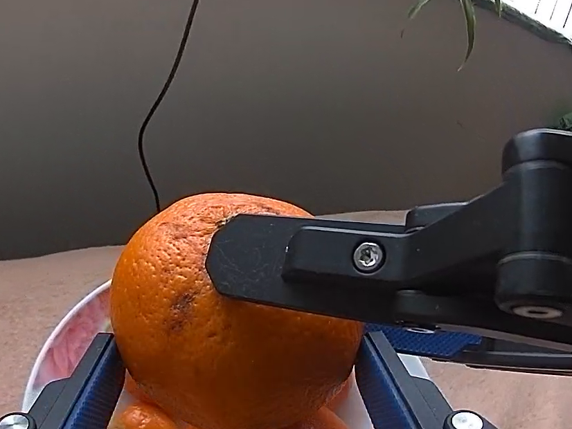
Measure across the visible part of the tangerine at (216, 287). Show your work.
Actual size ≈ 6.6 cm
Edge pixels: (176, 202), (281, 426)
Apparent size = √((281 - 176)² + (426 - 202)²) = 247 px
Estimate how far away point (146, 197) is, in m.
0.40
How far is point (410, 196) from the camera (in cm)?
57.2
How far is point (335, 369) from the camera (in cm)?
9.9
